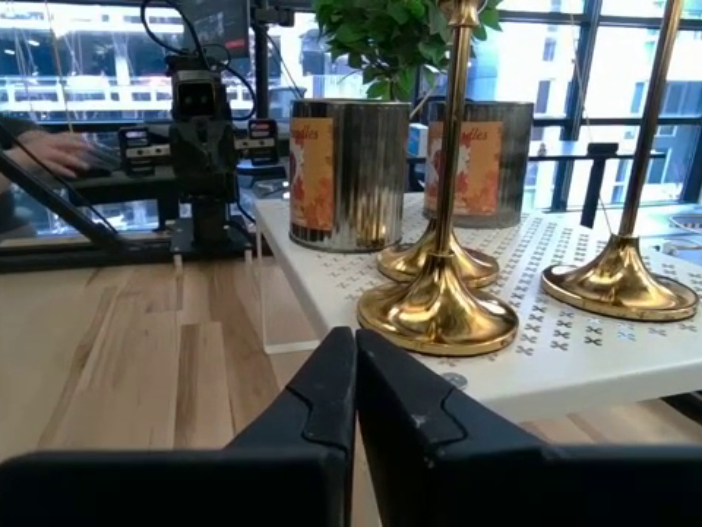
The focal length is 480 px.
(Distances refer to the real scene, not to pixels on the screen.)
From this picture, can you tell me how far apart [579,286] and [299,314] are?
0.372 m

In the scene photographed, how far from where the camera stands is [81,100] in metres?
3.089

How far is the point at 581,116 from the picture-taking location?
436.0 centimetres

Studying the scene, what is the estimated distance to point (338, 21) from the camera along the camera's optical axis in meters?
0.580

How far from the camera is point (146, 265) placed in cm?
69.2

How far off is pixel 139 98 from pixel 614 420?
11.379 feet

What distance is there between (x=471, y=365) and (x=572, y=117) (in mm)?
4758

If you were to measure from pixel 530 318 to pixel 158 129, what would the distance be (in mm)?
479

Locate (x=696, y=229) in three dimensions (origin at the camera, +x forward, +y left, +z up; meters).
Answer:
(4.208, -2.927, 0.291)

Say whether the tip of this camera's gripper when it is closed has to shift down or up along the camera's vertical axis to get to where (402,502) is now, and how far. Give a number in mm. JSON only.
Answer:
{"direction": "down", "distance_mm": 17}

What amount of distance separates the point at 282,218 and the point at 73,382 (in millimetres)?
246

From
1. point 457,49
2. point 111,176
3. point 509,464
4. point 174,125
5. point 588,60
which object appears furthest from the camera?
point 588,60

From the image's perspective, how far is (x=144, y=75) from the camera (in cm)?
312.8

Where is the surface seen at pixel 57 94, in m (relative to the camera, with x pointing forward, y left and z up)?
(3.049, 1.985, 1.144)

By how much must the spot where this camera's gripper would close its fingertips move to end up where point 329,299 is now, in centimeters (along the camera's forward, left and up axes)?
(11.7, 1.3, 0.2)

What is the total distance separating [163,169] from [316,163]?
36.4cm

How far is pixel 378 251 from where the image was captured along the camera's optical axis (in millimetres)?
302

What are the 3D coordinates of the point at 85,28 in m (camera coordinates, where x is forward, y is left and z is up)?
(2.968, 1.743, 1.542)

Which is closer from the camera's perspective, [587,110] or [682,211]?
[587,110]

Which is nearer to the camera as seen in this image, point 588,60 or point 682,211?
point 588,60

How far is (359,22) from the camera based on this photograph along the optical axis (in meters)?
0.557

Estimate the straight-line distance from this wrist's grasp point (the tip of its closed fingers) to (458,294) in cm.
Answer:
9.0

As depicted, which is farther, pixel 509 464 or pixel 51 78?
pixel 51 78

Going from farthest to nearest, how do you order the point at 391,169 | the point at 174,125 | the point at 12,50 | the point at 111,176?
the point at 12,50 > the point at 111,176 > the point at 174,125 > the point at 391,169

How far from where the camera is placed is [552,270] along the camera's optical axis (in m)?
0.259

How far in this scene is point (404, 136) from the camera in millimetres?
288

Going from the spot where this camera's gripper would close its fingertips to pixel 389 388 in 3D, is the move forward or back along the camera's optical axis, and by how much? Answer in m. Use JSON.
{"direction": "back", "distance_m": 0.034}
